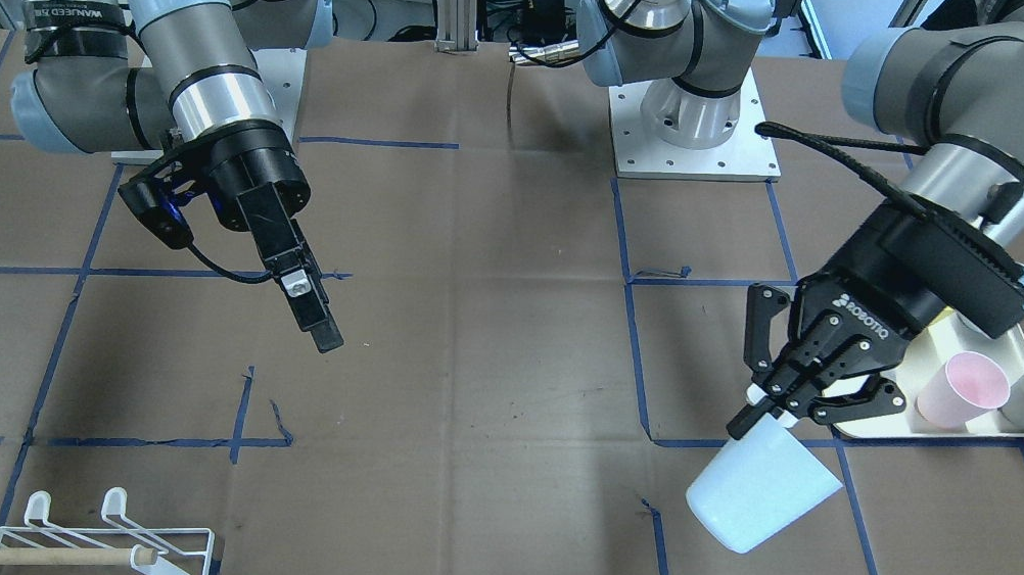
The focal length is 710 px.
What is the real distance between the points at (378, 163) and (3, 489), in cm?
63.1
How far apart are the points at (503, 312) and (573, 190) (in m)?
0.239
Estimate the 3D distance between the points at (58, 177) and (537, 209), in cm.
69.5
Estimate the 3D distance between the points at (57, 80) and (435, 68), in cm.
64.0
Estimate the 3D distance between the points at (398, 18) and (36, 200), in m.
1.550
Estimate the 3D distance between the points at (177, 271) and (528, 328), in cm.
47.7
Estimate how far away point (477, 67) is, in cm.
115.9
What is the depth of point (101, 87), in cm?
64.1
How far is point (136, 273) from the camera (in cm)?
94.9
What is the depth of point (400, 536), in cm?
79.7
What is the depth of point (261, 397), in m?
0.868
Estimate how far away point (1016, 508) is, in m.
0.844
